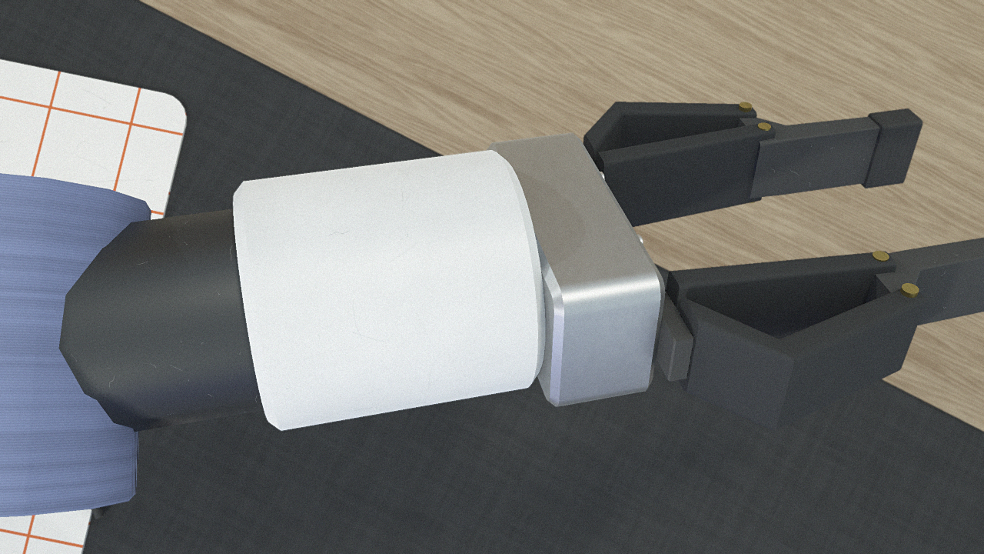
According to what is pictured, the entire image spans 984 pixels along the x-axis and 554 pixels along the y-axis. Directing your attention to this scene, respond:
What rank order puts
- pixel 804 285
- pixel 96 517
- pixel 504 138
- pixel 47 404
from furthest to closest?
1. pixel 504 138
2. pixel 96 517
3. pixel 804 285
4. pixel 47 404

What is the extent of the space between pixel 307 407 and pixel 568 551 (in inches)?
10.69

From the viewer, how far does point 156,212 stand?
1.651 feet

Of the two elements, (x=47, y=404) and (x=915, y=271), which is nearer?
(x=47, y=404)

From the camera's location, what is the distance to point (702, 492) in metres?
0.499

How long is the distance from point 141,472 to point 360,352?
291mm

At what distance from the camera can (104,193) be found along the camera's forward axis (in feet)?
0.834

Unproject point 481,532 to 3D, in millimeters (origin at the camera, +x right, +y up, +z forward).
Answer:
(-5, -131, 493)

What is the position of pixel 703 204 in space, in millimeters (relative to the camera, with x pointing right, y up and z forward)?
(75, 26, 338)

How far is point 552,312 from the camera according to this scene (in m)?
0.256

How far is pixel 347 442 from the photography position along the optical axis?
0.496 meters

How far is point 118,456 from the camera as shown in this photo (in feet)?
0.850

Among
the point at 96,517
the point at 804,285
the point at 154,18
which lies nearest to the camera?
the point at 804,285

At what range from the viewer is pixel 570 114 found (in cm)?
134.9

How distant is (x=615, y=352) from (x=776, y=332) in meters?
0.052

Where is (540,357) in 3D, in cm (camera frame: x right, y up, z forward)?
(1.4, -2.3, 27.1)

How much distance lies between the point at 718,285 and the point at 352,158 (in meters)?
0.289

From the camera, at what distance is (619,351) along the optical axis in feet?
0.871

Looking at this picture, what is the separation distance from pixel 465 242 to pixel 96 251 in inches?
3.81

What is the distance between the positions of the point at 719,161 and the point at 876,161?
0.201 feet

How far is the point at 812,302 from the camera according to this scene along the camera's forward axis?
0.276 metres

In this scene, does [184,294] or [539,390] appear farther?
[539,390]
